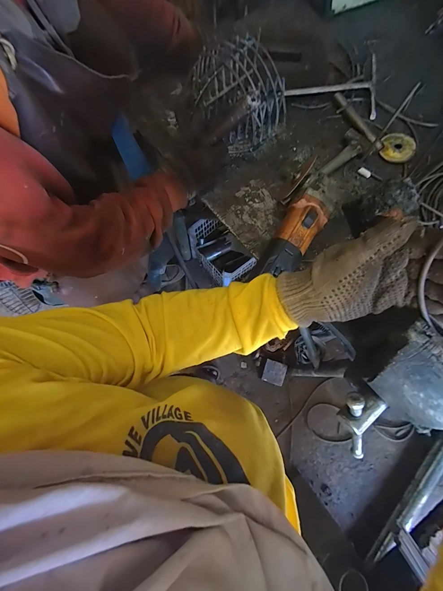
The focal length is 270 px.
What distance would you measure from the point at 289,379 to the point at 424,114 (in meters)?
1.084

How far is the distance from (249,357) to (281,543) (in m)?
1.098

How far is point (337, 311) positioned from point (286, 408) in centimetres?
114.3

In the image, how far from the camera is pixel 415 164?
21.92 inches

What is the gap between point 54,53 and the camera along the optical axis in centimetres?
27.0

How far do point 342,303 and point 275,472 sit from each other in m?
0.223

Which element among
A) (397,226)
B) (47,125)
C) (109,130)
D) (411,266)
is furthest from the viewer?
(109,130)

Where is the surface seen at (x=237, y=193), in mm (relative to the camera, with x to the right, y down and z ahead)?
(34, -211, 550)

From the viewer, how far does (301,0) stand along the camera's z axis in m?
0.653

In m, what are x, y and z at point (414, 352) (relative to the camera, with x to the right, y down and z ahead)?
(0.193, 0.057, 0.265)

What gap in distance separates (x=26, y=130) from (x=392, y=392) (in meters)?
0.503

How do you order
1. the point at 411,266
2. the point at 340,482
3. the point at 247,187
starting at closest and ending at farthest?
the point at 411,266 → the point at 247,187 → the point at 340,482

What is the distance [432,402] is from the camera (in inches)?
10.48

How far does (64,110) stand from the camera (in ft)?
1.115

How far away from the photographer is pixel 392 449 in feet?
3.972

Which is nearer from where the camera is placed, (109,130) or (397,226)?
(397,226)

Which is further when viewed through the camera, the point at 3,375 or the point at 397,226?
the point at 397,226

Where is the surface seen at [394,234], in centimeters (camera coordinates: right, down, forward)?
(13.7, -4.8, 21.0)

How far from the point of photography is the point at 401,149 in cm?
56.5

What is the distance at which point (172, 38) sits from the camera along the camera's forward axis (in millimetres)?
518

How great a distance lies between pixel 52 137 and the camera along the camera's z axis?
1.018 feet

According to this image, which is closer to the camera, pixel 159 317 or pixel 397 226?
pixel 397 226

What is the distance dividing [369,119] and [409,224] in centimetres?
55.5
